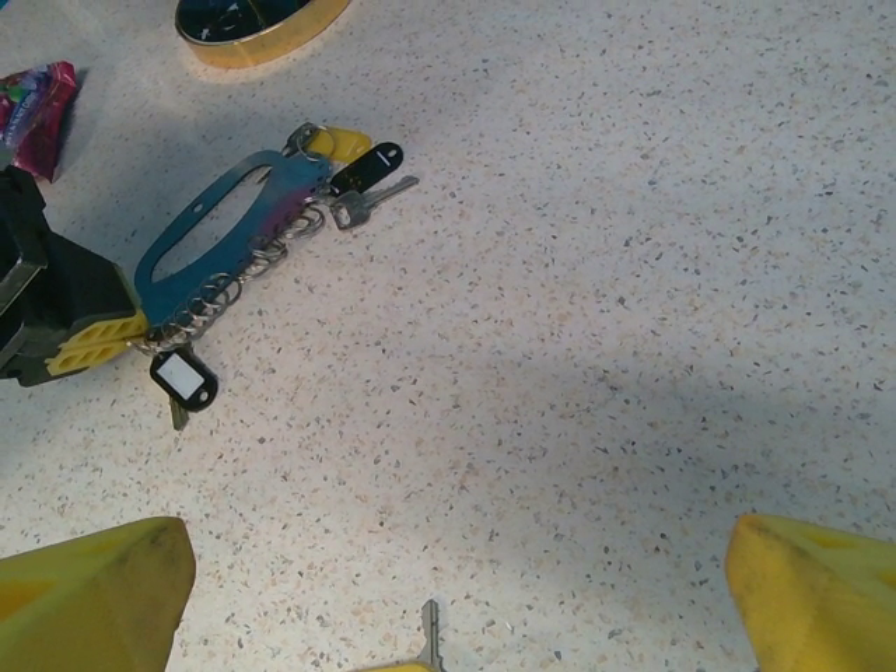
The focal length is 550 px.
Does the TCP fall short of the black tag near 381,161 after 0.1 m along its heading?
yes

In the image from the wrist camera, what shift lines the gripper up on the black tag near 381,161? Round it.
left: 0.04 m, up: 0.02 m

Side of the white label with respect to the end effector: left or right?
left

How much approach distance remains between the fingertips and the white label? Round it.
0.19 m

